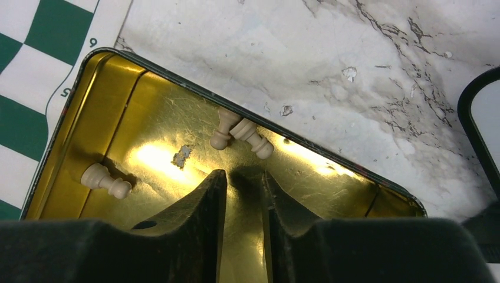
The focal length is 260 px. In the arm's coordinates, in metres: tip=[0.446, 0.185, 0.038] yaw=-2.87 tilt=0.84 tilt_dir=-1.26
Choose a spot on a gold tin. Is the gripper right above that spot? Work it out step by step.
Gold tin: at (140, 112)
Where the gripper would land: (244, 171)
Error right in the picture ≈ -0.067 m
Error up in the picture ≈ 0.039 m
Picture right, in the arm's axes = (cos(yaw), sin(yaw)) = (cos(-2.87), sin(-2.87)) = (-0.963, -0.268)
Picture up, in the arm's axes = (-sin(yaw), cos(yaw)) = (0.268, -0.963)
Move = error right * picture right + error up * picture up = -0.067 * (-0.963, -0.268) + 0.039 * (0.268, -0.963) = (0.075, -0.020) m
New position = tip + move = (0.446, 0.185) + (0.075, -0.020) = (0.521, 0.165) m
Length of the move = sqrt(0.075^2 + (-0.020)^2) = 0.078 m
Lined up (within 0.02 m)? 0.078 >= 0.02, so no
